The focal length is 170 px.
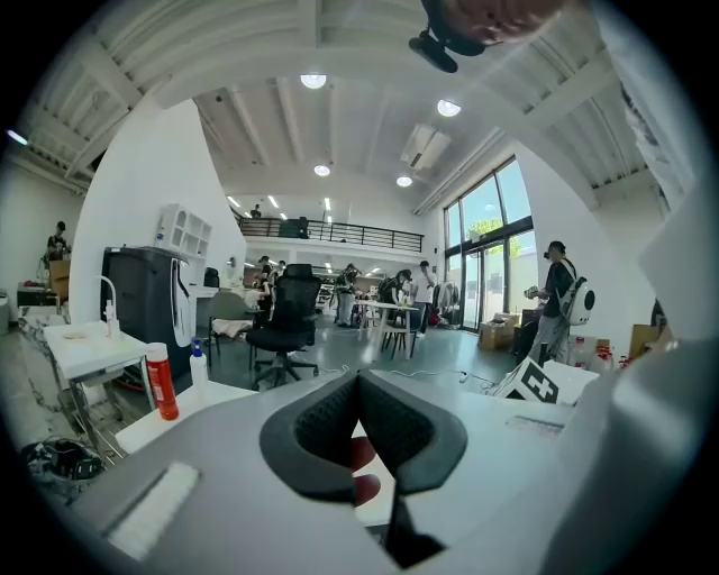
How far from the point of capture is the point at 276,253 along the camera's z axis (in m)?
5.78

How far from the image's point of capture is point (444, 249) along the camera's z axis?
557.6cm

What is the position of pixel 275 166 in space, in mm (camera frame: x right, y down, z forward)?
(-3285, -4760, 5497)

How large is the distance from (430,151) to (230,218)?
5.48 metres

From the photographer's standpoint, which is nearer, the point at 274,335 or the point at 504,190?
the point at 274,335

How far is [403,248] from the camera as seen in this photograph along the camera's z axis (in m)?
6.32

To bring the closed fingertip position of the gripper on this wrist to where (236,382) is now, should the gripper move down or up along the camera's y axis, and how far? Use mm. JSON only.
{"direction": "down", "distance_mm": 785}

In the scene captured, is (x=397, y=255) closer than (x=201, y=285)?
No

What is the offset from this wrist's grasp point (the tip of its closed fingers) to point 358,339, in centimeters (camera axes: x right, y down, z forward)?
(-0.7, 93.7, 296.9)

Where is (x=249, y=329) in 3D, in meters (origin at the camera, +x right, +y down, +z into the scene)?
(-0.981, 0.388, 1.354)

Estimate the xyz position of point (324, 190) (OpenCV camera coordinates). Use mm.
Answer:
(-1329, -3696, 5913)

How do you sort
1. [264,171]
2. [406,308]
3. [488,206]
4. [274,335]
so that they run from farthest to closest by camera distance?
[264,171], [488,206], [406,308], [274,335]

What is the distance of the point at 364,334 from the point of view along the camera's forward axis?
3.55 metres

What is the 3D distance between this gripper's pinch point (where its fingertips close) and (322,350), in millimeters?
2391

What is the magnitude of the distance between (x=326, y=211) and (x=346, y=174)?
1.68 m

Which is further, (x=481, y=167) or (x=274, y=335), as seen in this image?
(x=481, y=167)

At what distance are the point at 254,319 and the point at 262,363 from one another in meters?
0.46

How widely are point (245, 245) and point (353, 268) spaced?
10.270ft

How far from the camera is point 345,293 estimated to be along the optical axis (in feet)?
13.65

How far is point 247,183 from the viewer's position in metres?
5.44

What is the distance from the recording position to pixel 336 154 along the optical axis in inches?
202.42

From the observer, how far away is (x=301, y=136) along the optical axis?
4.41 meters

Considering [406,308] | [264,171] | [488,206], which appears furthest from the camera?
[264,171]

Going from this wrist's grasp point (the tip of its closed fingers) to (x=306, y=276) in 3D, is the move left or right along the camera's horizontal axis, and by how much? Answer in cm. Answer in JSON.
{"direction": "left", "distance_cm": 55.8}

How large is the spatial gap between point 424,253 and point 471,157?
3689 millimetres

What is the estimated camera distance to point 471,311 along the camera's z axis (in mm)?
4302

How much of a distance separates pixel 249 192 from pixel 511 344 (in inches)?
362.22
